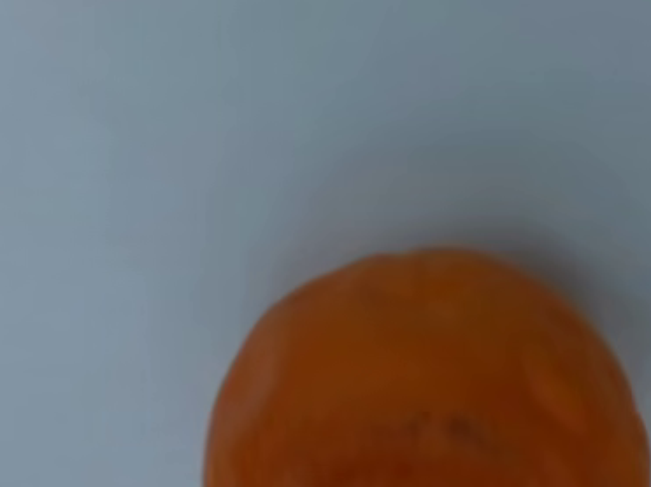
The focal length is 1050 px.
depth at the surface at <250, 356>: 18.0 centimetres.
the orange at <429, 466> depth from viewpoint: 15.5 centimetres.
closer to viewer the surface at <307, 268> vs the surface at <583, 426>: The surface at <583, 426>.
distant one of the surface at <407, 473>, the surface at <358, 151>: The surface at <358, 151>.
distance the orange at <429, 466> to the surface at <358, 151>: 6.6 centimetres.
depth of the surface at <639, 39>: 18.9 centimetres.
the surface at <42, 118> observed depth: 19.8 centimetres.
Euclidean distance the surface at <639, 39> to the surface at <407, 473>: 9.0 centimetres.
